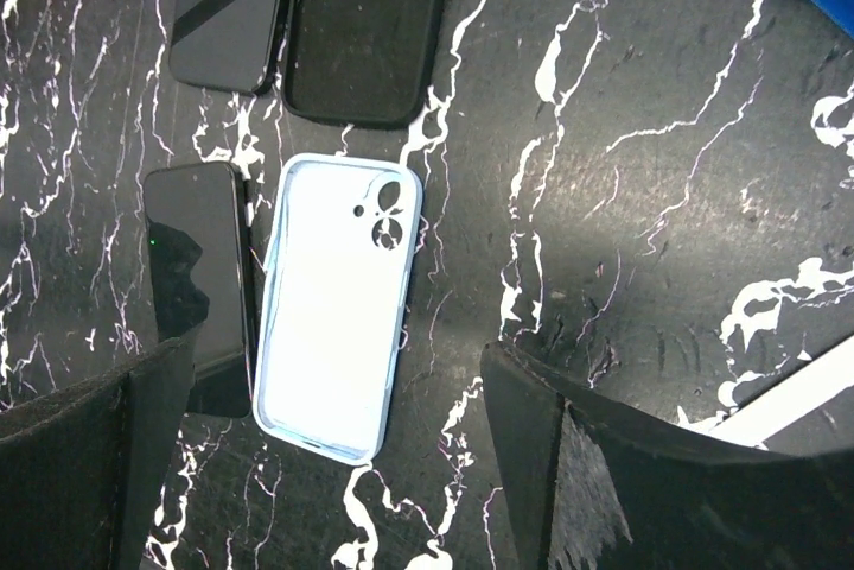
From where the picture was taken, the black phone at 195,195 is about 298 mm away.
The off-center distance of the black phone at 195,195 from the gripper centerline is 87 mm left.
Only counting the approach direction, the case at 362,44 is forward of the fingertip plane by 167 mm.
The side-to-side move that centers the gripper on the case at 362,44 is 10 mm right.
